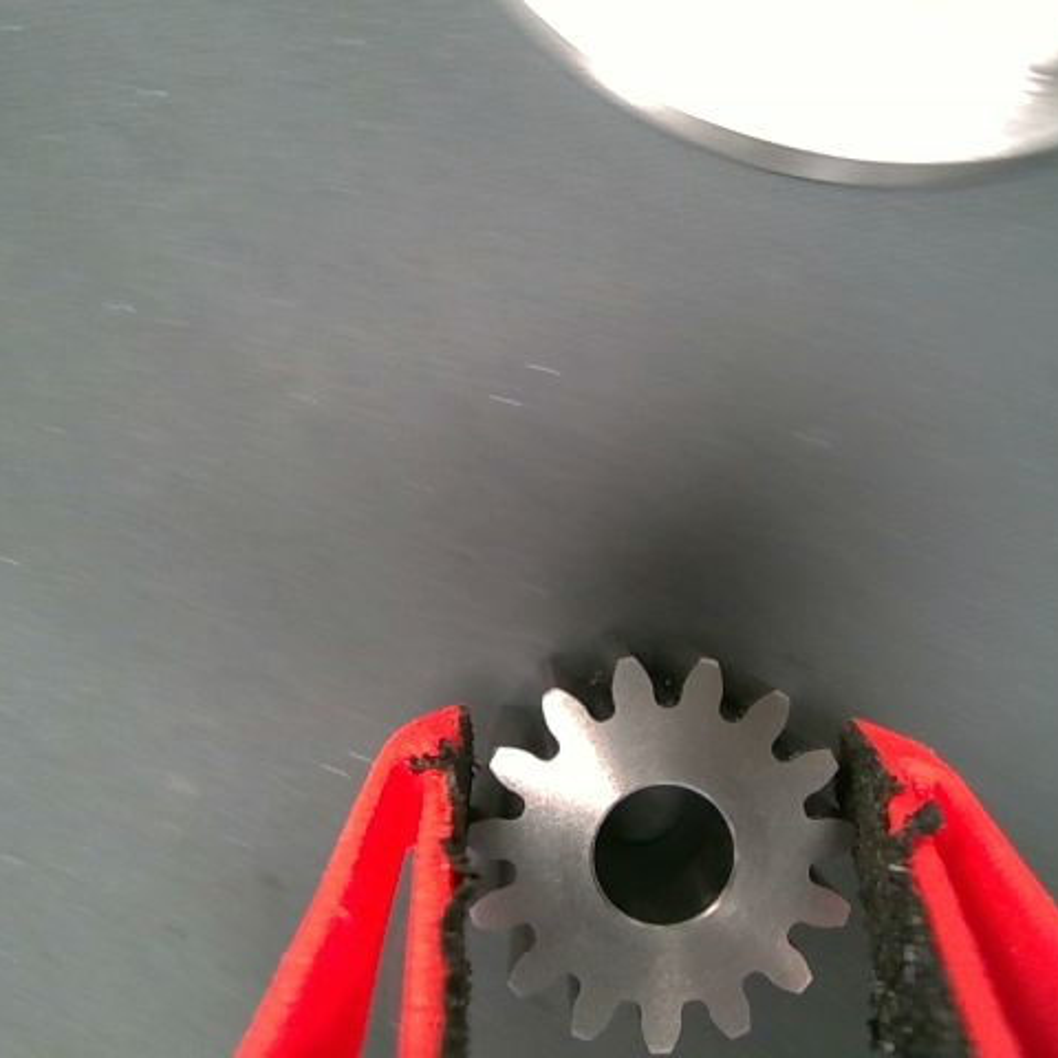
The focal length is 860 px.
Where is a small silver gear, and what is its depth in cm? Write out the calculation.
Position in the image: (660, 964)
Opposite edges: (483, 855), (829, 855)
Size in the image = 829 - 483 = 346 px
Physical size ≈ 3.7 cm
Distance from the camera = focal length * physical size / size in the image = 860 * 3.7 / 346 = 9.2 cm
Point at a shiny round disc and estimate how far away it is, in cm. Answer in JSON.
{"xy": [832, 89], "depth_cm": 11.7}
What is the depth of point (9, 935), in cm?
11.1
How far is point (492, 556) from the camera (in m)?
0.117
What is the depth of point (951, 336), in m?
0.122
